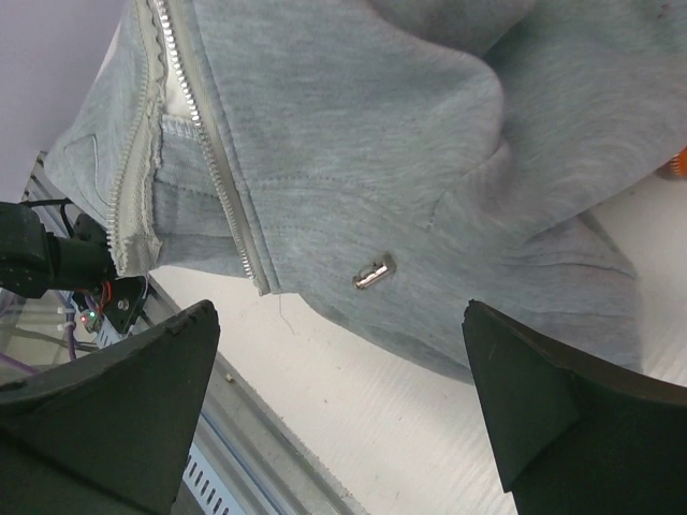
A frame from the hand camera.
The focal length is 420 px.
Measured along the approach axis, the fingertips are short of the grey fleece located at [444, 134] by 6.6 cm.
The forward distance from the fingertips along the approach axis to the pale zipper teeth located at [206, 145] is 6.8 cm.
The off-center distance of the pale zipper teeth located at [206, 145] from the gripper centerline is 5.7 cm left.
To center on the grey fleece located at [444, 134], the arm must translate right.
